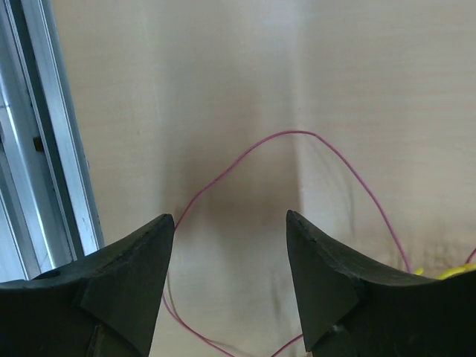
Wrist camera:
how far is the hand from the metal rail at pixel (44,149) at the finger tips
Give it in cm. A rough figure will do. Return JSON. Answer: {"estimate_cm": 10}
